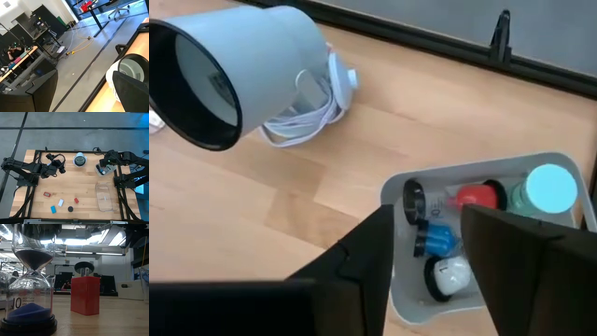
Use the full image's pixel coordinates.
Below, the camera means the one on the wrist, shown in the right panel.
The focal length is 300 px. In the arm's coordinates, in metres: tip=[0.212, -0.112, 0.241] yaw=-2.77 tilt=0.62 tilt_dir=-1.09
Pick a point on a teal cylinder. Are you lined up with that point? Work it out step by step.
Teal cylinder: at (550, 189)
Spot straight below the gripper: (430, 236)
Error right in the image ≈ 0.105 m
Error up in the image ≈ 0.038 m
Image right, in the arm's axes = (cos(yaw), sin(yaw)) = (cos(-2.77), sin(-2.77)) = (-0.932, -0.363)
Image up, in the arm's axes = (-sin(yaw), cos(yaw)) = (0.363, -0.932)
Move = error right × image right + error up × image up = 0.105 × (-0.932, -0.363) + 0.038 × (0.363, -0.932) = (-0.084, -0.074) m
New position = tip + move = (0.212, -0.112) + (-0.084, -0.074) = (0.128, -0.186) m
Length of the move = √((-0.084)² + (-0.074)²) = 0.112 m
Lined up (within 0.02 m)? 0.112 ≥ 0.02, so no
